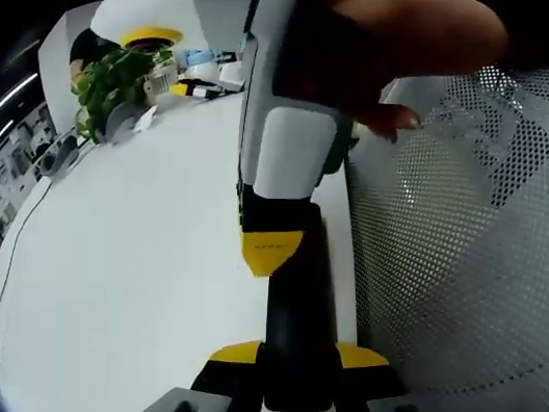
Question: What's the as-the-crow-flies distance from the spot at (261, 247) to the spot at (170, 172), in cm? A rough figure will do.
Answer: 23

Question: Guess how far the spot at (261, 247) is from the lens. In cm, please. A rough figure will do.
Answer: 10

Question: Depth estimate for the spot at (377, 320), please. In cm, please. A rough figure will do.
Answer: 12

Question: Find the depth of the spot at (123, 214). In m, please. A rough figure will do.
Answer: 0.22

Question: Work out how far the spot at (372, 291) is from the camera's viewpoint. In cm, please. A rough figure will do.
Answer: 13

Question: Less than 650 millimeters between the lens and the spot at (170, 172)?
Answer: Yes

